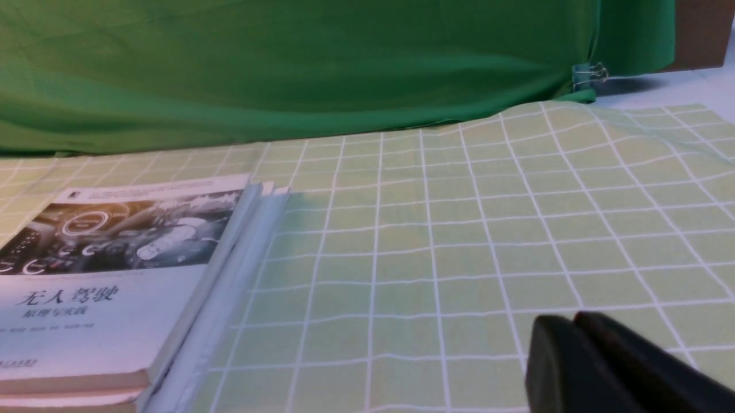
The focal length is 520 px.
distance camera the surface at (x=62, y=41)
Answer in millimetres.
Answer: 584 millimetres
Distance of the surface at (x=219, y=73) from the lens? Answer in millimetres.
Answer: 592 millimetres
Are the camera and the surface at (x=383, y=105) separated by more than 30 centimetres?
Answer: yes
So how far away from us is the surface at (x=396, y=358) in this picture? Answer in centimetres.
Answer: 30.9 centimetres
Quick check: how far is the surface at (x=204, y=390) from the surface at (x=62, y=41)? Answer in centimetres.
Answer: 48.0 centimetres
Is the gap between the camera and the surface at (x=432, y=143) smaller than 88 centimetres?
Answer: yes
